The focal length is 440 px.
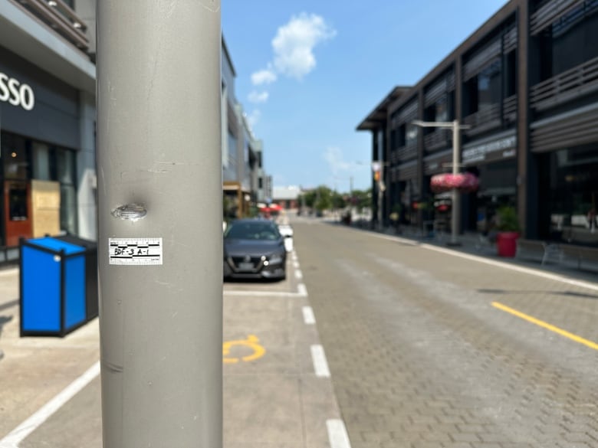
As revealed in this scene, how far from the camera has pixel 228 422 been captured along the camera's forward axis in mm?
3525

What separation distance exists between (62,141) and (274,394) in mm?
13686

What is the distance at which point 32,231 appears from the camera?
13523 mm

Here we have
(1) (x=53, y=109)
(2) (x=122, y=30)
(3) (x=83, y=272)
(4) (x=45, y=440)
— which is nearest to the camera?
(2) (x=122, y=30)

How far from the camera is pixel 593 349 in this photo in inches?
218

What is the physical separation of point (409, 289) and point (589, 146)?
35.5 ft

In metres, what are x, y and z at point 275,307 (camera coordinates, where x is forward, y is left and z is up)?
(7.91, 0.42, -1.49)

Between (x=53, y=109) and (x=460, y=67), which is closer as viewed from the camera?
(x=53, y=109)

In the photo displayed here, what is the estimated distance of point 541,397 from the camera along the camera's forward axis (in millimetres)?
4102

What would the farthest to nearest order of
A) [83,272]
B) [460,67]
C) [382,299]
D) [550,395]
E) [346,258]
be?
[460,67], [346,258], [382,299], [83,272], [550,395]

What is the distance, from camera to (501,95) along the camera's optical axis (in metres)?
22.1

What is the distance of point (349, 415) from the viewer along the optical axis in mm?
3736

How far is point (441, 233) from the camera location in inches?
1077

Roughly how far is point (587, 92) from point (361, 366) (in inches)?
602

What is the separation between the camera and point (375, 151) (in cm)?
5594

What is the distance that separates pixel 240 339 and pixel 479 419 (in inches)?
124

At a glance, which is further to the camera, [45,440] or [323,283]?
[323,283]

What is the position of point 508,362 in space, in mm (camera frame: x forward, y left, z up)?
(5074, -2393, -1584)

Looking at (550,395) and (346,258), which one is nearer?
(550,395)

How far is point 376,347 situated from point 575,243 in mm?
14441

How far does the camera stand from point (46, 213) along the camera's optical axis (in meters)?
14.1

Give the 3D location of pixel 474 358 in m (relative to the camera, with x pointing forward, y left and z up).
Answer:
(5.20, -2.06, -1.58)

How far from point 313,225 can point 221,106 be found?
174ft
